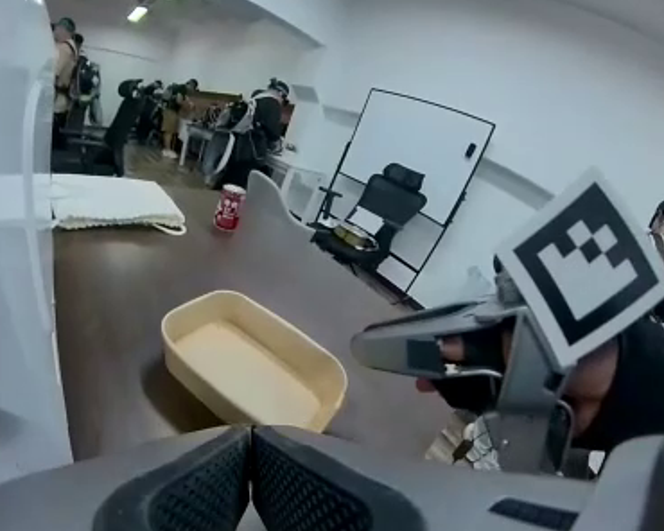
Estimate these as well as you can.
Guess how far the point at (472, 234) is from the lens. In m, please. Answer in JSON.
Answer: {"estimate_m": 2.345}
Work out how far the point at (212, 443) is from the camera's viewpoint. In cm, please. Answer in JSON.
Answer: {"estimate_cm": 7.4}
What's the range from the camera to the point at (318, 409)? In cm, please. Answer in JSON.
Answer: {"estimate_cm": 24.5}
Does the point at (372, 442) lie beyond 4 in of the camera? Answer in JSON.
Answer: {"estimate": true}
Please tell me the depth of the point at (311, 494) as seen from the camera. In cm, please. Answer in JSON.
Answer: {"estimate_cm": 6.4}
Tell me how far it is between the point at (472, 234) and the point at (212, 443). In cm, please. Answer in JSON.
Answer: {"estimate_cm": 261.1}
